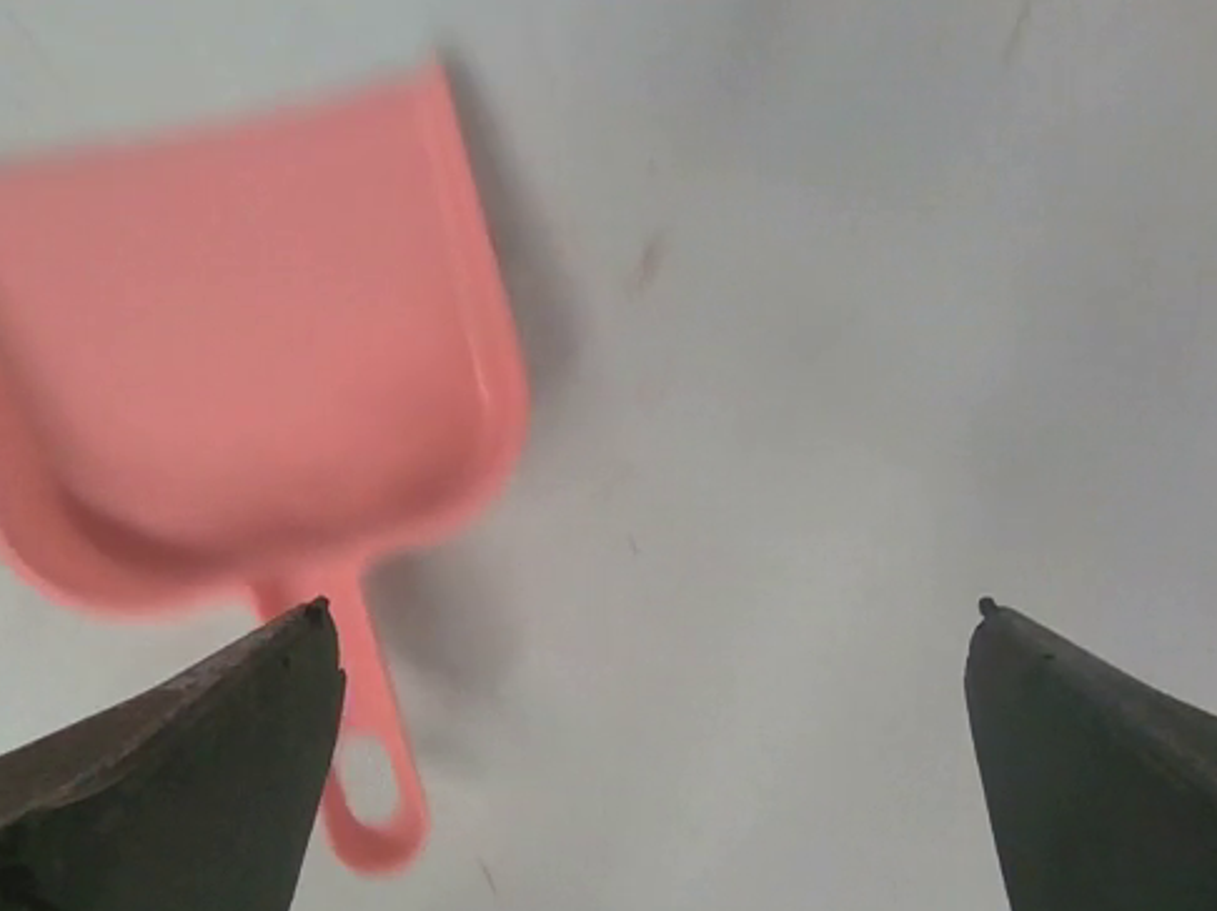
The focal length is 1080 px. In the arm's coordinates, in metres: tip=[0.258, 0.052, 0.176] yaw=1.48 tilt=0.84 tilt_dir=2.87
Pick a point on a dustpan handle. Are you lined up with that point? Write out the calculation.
Dustpan handle: pixel (371, 844)
Where the gripper would land if it went straight down: (538, 522)
Gap right in the image ≈ -0.049 m
Gap up in the image ≈ -0.092 m
Image right, in the arm's axes = (cos(yaw), sin(yaw)) = (cos(1.48), sin(1.48)) = (0.091, 0.996)
Image up, in the arm's axes = (-sin(yaw), cos(yaw)) = (-0.996, 0.091)
Move = gap right * image right + gap up * image up = -0.049 * (0.091, 0.996) + (-0.092) * (-0.996, 0.091) = (0.087, -0.057) m
Target = tip + move = (0.258, 0.052) + (0.087, -0.057) = (0.345, -0.005) m
Distance to move = sqrt(0.087^2 + (-0.057)^2) = 0.104 m
Lined up (within 0.02 m)? 0.104 >= 0.02, so no
